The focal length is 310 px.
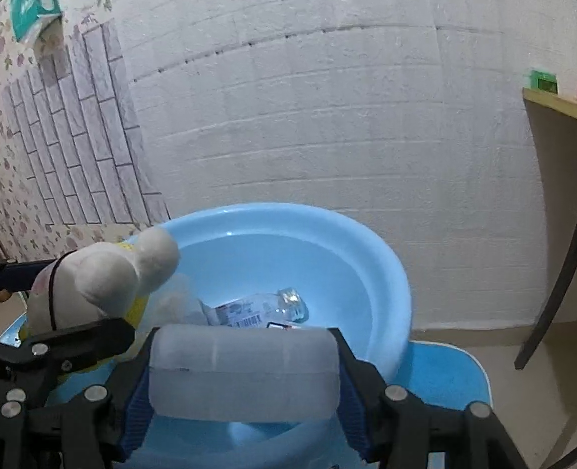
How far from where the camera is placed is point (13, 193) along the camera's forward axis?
88.8 cm

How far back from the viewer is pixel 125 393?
67mm

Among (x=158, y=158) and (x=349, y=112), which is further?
(x=158, y=158)

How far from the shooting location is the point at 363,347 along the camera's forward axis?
0.540ft

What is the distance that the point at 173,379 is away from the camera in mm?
91

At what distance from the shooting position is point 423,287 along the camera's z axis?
2.396 ft

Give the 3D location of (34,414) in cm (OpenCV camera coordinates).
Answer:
(-6.8, 5.0, 5.1)

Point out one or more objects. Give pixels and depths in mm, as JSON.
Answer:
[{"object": "blue basin", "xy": [389, 276], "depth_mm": 174}, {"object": "plastic bottle", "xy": [255, 311], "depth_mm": 250}, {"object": "translucent plastic box", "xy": [245, 373], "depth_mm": 96}]

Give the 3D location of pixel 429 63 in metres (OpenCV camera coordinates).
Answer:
(0.280, -0.327, 0.476)

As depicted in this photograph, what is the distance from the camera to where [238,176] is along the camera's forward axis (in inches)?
27.02

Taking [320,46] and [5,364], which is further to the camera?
[320,46]

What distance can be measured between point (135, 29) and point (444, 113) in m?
0.691

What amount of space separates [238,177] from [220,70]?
25.0 centimetres

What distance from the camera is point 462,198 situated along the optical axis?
59.4 centimetres

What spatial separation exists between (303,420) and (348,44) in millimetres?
596

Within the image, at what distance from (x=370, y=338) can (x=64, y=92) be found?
949mm

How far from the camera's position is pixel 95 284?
0.330 feet

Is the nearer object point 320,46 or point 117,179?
point 320,46
